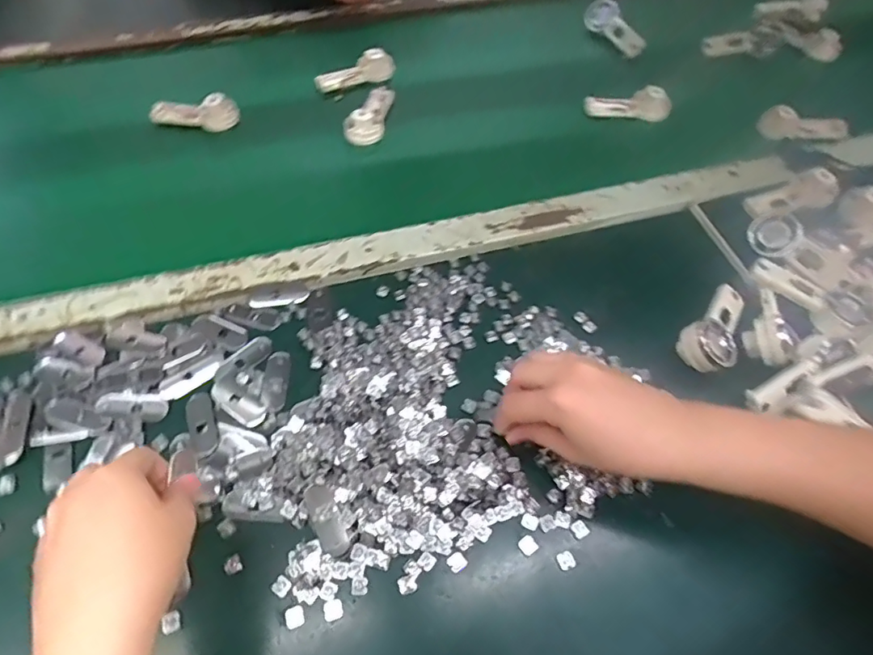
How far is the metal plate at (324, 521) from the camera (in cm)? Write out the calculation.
Opposite edges: (314, 485), (338, 556)
Actual size ~ 5.1 cm
Size in the image = sqrt((338 - 314)**2 + (556 - 485)**2) = 75 px
Focal length ~ 520 px
Depth = focal length * actual size / size in the image = 520 * 5.1 / 75 = 35.4 cm
